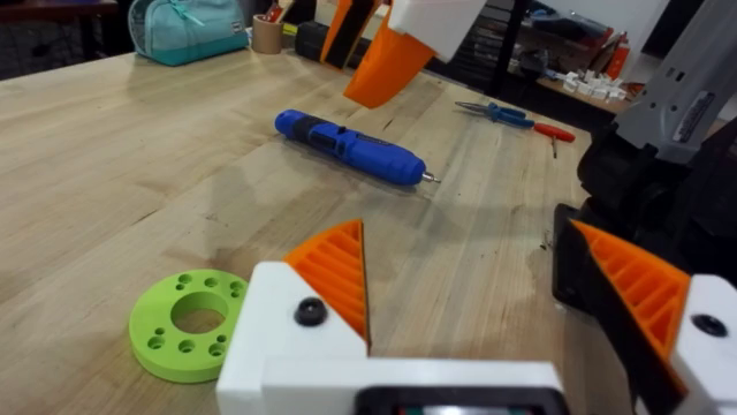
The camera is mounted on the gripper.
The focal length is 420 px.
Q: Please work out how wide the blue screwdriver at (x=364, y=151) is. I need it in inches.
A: The breadth of the blue screwdriver at (x=364, y=151) is about 1.7 inches.
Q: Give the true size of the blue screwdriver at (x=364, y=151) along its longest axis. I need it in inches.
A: The longest visible dimension of the blue screwdriver at (x=364, y=151) is 9.3 inches.
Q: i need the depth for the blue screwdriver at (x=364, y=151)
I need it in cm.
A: Along the camera's viewing axis, the blue screwdriver at (x=364, y=151) is 52.5 centimetres out.
